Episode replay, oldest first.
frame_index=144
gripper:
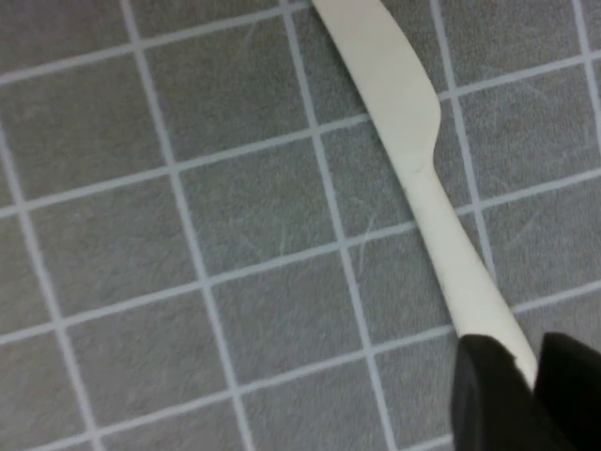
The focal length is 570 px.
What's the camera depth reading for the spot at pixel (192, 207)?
185 mm
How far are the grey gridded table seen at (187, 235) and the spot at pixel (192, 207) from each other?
9 mm
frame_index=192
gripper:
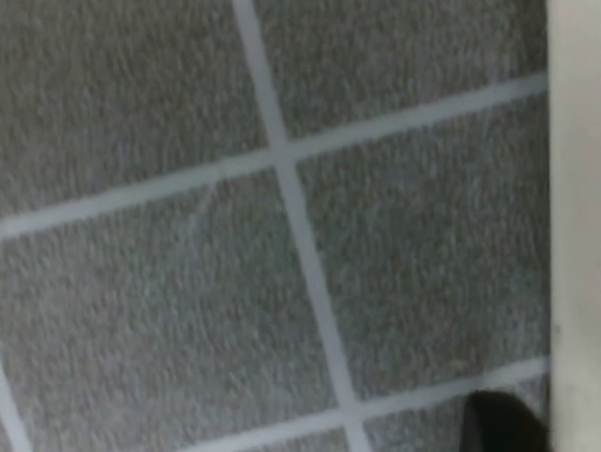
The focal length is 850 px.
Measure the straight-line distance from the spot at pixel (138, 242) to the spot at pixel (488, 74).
53 mm
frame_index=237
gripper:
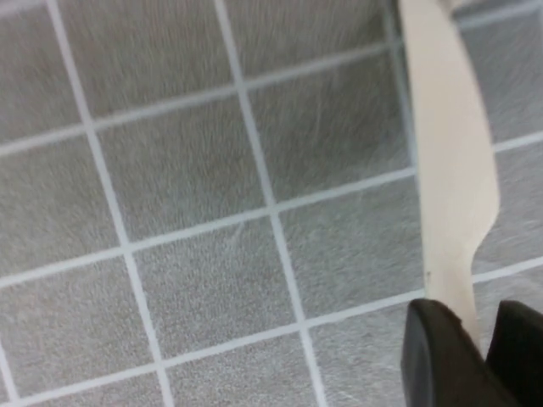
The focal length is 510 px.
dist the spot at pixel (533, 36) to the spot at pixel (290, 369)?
129 mm
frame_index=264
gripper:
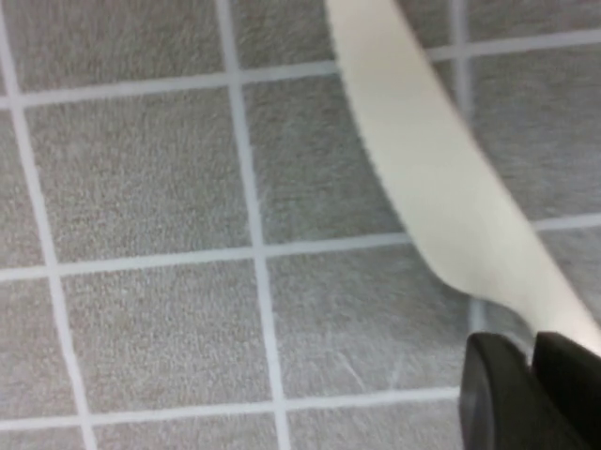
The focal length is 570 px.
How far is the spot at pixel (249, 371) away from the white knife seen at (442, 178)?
64 mm
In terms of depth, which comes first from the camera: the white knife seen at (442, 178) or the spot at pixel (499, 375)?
the spot at pixel (499, 375)
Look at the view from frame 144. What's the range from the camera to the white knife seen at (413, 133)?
187 mm
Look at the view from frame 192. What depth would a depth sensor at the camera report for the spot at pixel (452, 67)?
116 mm
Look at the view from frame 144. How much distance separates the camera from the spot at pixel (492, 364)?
96 mm
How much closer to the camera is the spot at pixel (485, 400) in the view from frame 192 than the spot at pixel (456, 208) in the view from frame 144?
87 mm
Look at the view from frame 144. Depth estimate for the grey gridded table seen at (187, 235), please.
187 mm
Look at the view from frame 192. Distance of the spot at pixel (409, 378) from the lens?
122 mm
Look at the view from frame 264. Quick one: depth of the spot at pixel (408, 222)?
125 mm
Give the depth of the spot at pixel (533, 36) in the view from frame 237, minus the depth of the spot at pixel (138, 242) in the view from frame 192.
39 mm
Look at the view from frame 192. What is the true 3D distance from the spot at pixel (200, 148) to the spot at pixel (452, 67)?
36 mm
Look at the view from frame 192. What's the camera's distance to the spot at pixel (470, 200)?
118 mm
